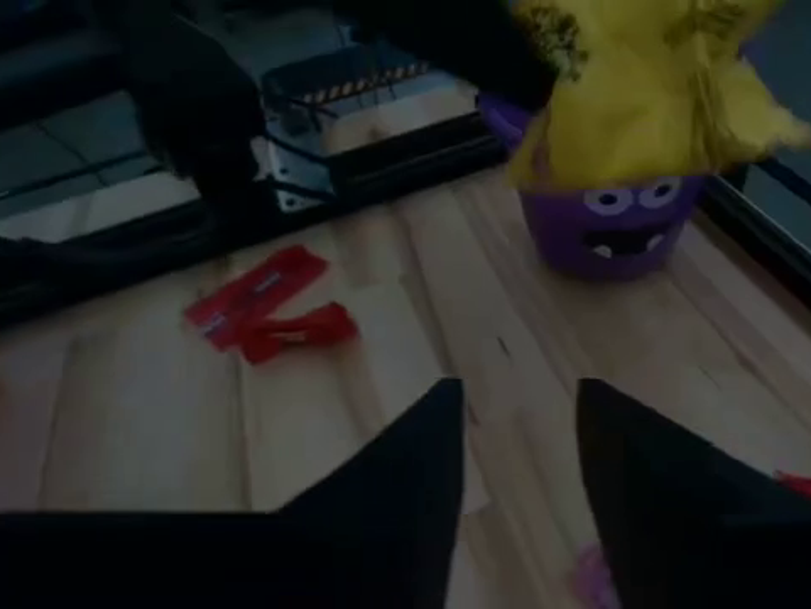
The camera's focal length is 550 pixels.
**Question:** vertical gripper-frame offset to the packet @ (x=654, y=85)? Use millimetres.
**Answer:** Up: 60 millimetres.

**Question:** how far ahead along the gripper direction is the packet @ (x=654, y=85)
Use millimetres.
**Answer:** 48 millimetres.

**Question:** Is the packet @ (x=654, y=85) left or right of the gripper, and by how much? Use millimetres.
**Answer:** Right: 34 millimetres.

